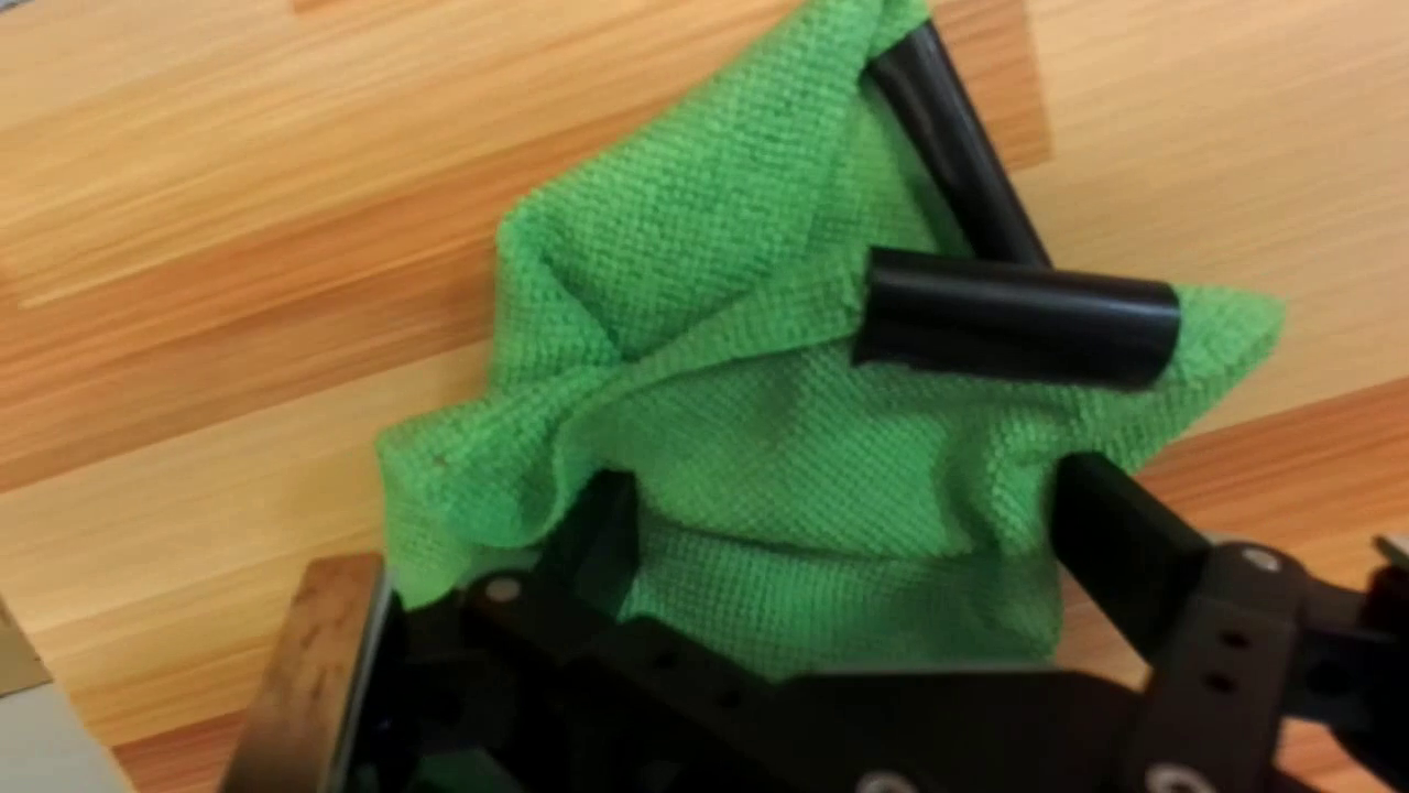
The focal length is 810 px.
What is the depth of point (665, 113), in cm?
13.7
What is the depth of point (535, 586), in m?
0.111
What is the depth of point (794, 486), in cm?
14.9
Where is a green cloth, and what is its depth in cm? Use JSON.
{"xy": [843, 482], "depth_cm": 15.0}
